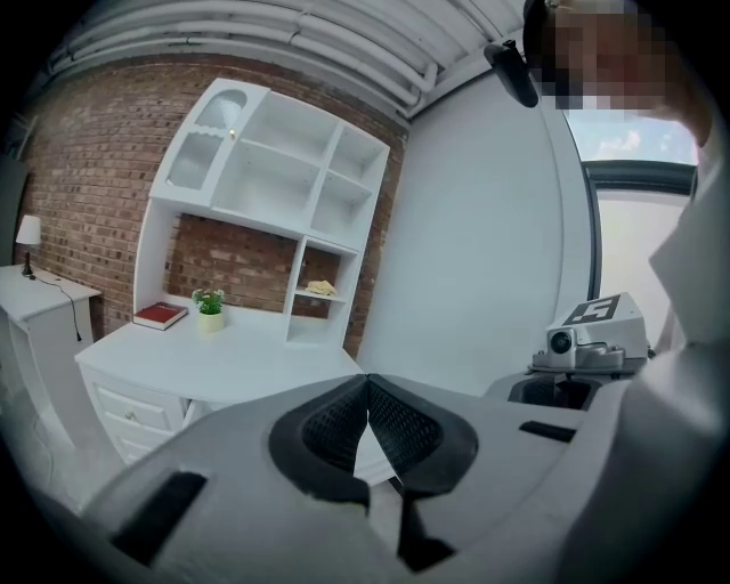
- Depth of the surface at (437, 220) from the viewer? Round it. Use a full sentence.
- In camera coordinates, the surface at (437, 220) has a depth of 90 centimeters.
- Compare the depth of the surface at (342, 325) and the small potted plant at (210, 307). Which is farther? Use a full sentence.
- Seen from the camera, of the surface at (342, 325) and the small potted plant at (210, 307) the further one is the surface at (342, 325).
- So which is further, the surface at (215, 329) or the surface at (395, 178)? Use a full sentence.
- Out of the surface at (215, 329) and the surface at (395, 178), the one further from the camera is the surface at (395, 178).
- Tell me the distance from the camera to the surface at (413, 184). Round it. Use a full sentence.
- Measured from the camera, the surface at (413, 184) is 113 centimeters away.
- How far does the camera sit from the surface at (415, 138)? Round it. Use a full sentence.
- The depth of the surface at (415, 138) is 118 centimeters.
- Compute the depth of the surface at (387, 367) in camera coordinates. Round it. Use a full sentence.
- From the lens, the surface at (387, 367) is about 103 centimeters away.
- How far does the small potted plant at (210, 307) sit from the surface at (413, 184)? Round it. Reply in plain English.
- Straight-line distance, the surface at (413, 184) to the small potted plant at (210, 307): 144 centimeters.
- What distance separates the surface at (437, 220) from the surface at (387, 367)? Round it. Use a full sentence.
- The surface at (437, 220) and the surface at (387, 367) are 94 centimeters apart.
